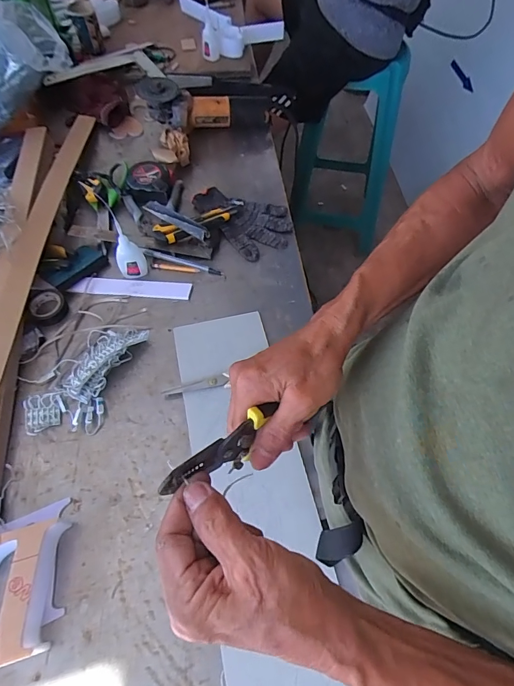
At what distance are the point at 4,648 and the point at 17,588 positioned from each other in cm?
5.0

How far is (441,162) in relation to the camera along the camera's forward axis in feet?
5.971

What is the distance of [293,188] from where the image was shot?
1706mm

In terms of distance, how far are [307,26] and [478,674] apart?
142.6cm

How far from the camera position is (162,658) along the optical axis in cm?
41.5

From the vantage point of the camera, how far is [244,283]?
26.40 inches

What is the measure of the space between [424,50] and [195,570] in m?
1.612

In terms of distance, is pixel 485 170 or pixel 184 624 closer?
pixel 184 624

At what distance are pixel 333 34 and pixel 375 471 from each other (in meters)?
1.216

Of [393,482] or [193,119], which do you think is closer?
[393,482]

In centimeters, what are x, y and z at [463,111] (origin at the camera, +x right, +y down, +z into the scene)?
(85.3, -95.8, 164.1)

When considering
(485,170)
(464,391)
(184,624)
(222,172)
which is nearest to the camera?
(184,624)

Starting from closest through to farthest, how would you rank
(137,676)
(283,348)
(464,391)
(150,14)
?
(464,391), (283,348), (137,676), (150,14)

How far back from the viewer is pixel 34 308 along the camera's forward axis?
0.631 metres

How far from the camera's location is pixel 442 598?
0.890ft

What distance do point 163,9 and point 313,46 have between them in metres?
0.461

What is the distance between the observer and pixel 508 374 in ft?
0.764

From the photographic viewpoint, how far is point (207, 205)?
74.3 centimetres

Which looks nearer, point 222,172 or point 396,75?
point 222,172

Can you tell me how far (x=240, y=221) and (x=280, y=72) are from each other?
659mm

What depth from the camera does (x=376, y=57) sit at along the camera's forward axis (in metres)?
1.125

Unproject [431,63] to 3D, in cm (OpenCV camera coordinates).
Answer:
(59.9, -95.8, 136.1)

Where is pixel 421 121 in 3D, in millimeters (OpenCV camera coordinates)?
(662, -890, 1593)
